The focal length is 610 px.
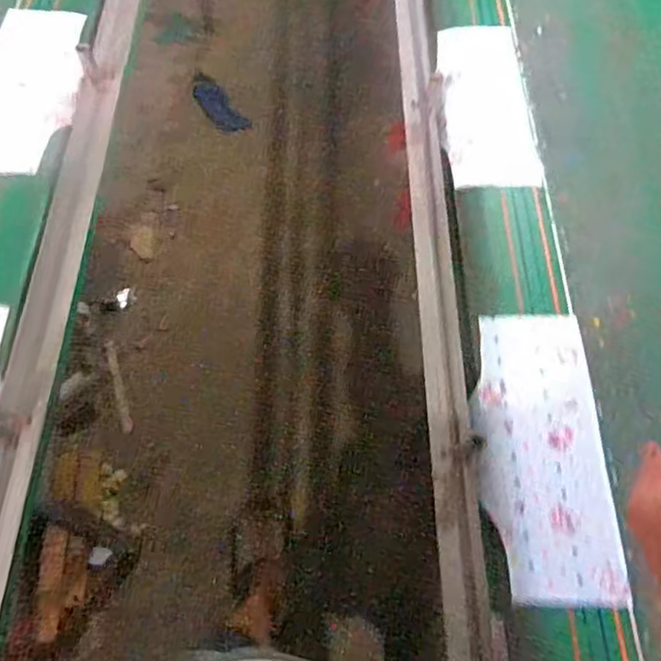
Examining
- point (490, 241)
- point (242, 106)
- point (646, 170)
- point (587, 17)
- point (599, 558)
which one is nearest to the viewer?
point (599, 558)

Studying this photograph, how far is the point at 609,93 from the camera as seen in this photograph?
0.956 meters

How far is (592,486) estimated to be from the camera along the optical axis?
68.7 centimetres

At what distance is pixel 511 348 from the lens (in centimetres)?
75.0

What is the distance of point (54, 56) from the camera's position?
3.017 ft

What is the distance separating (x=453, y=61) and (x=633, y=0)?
0.350 m

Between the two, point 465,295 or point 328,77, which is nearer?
point 465,295

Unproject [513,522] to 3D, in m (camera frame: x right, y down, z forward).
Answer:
(0.197, 0.207, 0.668)

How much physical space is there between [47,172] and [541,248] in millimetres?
675

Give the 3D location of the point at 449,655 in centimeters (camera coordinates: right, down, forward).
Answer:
(12.0, 32.9, 62.3)

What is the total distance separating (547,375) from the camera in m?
0.744

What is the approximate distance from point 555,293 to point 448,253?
14.3 centimetres

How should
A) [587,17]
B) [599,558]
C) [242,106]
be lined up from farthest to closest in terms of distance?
[242,106]
[587,17]
[599,558]

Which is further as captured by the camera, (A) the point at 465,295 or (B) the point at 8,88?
(B) the point at 8,88

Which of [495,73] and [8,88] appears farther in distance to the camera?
[495,73]

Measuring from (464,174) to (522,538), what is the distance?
0.503 meters

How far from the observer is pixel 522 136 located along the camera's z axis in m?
0.913

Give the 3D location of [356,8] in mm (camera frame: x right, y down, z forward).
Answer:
(95, -1189, 2251)

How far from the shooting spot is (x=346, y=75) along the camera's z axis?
2112 mm

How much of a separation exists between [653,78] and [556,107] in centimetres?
15.5

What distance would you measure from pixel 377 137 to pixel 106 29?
1.141 m

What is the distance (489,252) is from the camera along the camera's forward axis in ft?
2.672

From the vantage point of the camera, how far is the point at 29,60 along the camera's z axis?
2.978 ft
